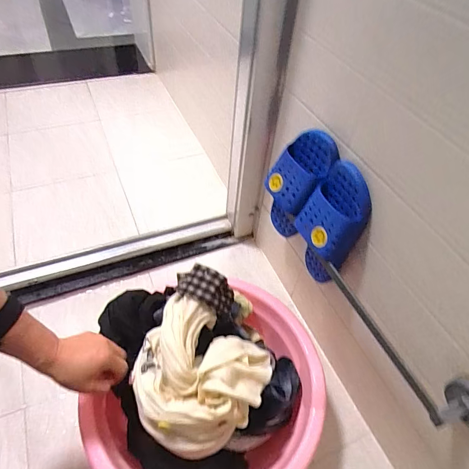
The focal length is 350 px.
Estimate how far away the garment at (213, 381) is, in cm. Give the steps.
Opposite edges: (215, 312), (143, 427)
Actual span across the view ≈ 20.2 cm
Span in the image = sqrt((215 - 143)^2 + (427 - 312)^2) = 136 px
Distance from the camera = focal length * actual span / span in the image = 350 * 20.2 / 136 = 52.0 cm
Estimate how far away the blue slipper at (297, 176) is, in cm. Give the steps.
Opposite edges: (326, 133), (274, 226)
Actual span across the view ≈ 19.7 cm
Span in the image = sqrt((326 - 274)^2 + (226 - 133)^2) = 107 px
Distance from the camera = focal length * actual span / span in the image = 350 * 19.7 / 107 = 64.4 cm
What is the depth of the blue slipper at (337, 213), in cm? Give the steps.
Opposite edges: (363, 176), (306, 266)
Actual span across the view ≈ 18.0 cm
Span in the image = sqrt((363 - 306)^2 + (266 - 176)^2) = 107 px
Distance from the camera = focal length * actual span / span in the image = 350 * 18.0 / 107 = 58.9 cm
